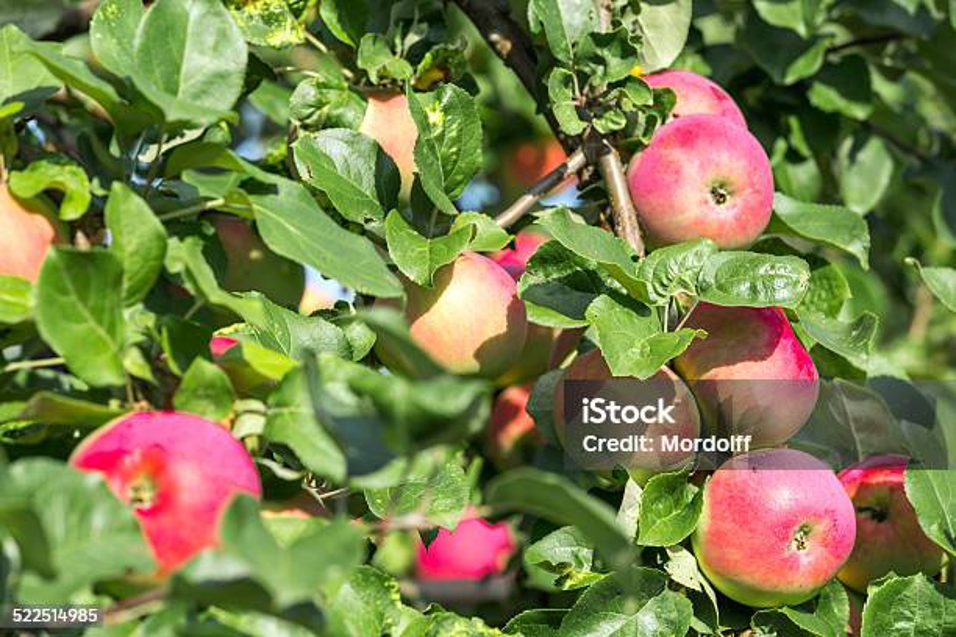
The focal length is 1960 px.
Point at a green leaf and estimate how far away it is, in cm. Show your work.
Location: (321, 241)
Endpoints: (253, 195), (399, 295)
Span in the image = √((399 - 253)² + (295 - 195)²) = 177 px
Physical span ≈ 7.6 cm
Depth = focal length × physical span / span in the image = 1960 × 7.6 / 177 = 84.2 cm
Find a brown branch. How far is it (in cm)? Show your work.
Location: (542, 189)
Endpoints: (499, 224), (583, 153)
Span in the image = √((583 - 499)² + (224 - 153)²) = 110 px
Physical span ≈ 5.7 cm
Depth = focal length × physical span / span in the image = 1960 × 5.7 / 110 = 101.6 cm
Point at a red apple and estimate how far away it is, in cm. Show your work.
Location: (171, 476)
Endpoints: (97, 430), (222, 511)
Span in the image = √((222 - 97)² + (511 - 430)²) = 149 px
Physical span ≈ 5.7 cm
Depth = focal length × physical span / span in the image = 1960 × 5.7 / 149 = 75.0 cm
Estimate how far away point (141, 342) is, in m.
0.806
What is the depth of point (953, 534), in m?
0.974
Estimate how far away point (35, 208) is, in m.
0.859
